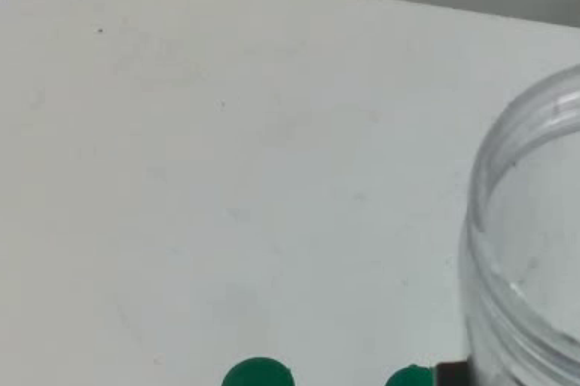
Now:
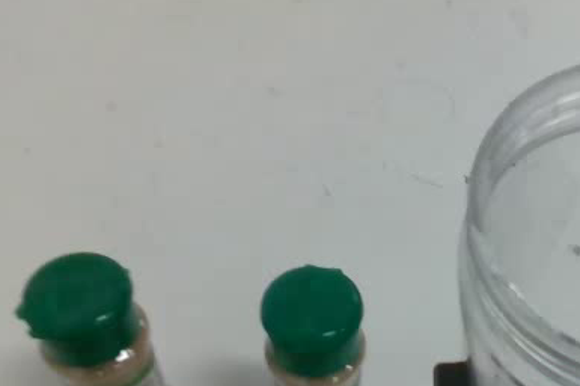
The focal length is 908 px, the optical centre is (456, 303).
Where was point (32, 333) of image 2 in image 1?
out of view
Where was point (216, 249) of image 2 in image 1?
[321, 331]
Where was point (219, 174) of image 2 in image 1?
[319, 269]
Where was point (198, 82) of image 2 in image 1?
[297, 191]
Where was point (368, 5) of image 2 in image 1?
[428, 121]
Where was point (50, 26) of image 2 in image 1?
[178, 143]
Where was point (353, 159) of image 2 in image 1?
[421, 255]
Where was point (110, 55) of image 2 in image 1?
[228, 168]
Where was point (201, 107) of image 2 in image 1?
[301, 213]
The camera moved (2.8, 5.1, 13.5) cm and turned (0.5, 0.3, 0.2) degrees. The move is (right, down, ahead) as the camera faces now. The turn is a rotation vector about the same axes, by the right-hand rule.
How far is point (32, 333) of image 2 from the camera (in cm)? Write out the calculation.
Same point in image 1: out of view, so can't triangulate
Depth ≈ 31.2 cm
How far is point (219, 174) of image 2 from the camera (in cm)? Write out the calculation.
Same point in image 1: (319, 269)
Lens distortion: small
Corrected for the turn = (319, 269) rotated by (-0.5, -0.3, -0.2) degrees = (314, 277)
Disparity in y = 277 − 174 = 103 px
Pixels from centre = 277 − 303 = -26 px
Depth = (focal length × move down − pixels from centre × move ahead) / disparity = (908 × 5.1 − (-26) × 13.5) / 103 = (4630.8 − (-351)) / 103 = 4981.8 / 103 = 48.4 cm
